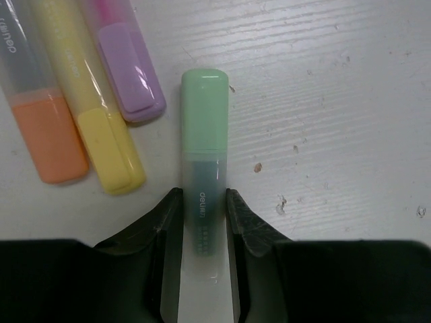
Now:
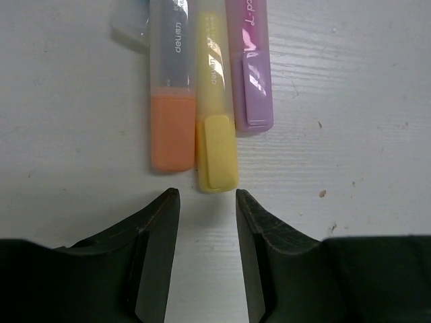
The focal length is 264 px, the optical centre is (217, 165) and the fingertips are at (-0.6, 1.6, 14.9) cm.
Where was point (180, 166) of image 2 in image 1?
[69, 175]
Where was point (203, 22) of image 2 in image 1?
[42, 10]
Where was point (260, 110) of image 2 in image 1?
[136, 93]
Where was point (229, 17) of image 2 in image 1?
out of view
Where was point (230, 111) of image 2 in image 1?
[110, 100]
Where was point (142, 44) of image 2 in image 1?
out of view
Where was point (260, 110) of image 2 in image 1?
[136, 94]
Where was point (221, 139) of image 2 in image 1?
[98, 137]
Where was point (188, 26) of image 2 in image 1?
[16, 19]
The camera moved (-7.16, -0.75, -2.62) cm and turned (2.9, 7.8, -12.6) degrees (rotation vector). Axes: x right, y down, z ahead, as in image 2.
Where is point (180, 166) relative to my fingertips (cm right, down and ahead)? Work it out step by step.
In image 1: (69, 175)
Lens distortion: small
With the camera's turn undone = (69, 175) rotated by (-2.9, -7.8, 12.6) degrees = (18, 150)
Parallax in x = 18 − 180 = -162 px
Pixels from centre = 18 − 217 = -199 px
Depth = (focal length × move right − pixels from centre × move ahead) / parallax = (264 × (-7.16) − (-199) × (-2.62)) / (-162) = (-1890.24 − 521.38) / (-162) = -2411.62 / (-162) = 14.9 cm
Right of the camera = (x − centre x) × depth / focal length = (180 − 217) × 14.9 / 264 = -2.1 cm
Down from the camera = (y − centre y) × depth / focal length = (166 − 165) × 14.9 / 264 = 0.1 cm
Offset = (right, down, depth) − fingertips = (-2.1, 0.1, 14.9) − (-0.6, 1.6, 14.9) = (-1.5, -1.5, 0.0) cm
Between the fingers? maybe
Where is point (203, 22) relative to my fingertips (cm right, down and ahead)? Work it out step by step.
In image 1: (42, 10)
Lens distortion: small
With the camera's turn undone = (42, 10) rotated by (-2.9, -7.8, 12.6) degrees = (33, -27)
Parallax in x = 33 − 203 = -170 px
Pixels from centre = 33 − 217 = -184 px
Depth = (focal length × move right − pixels from centre × move ahead) / parallax = (264 × (-7.16) − (-184) × (-2.62)) / (-170) = (-1890.24 − 482.08) / (-170) = -2372.32 / (-170) = 14.0 cm
Right of the camera = (x − centre x) × depth / focal length = (203 − 217) × 14.0 / 264 = -0.7 cm
Down from the camera = (y − centre y) × depth / focal length = (22 − 165) × 14.0 / 264 = -7.6 cm
Offset = (right, down, depth) − fingertips = (-0.7, -7.6, 14.0) − (-0.6, 1.6, 14.9) = (-0.1, -9.2, -0.9) cm
Between the fingers? no
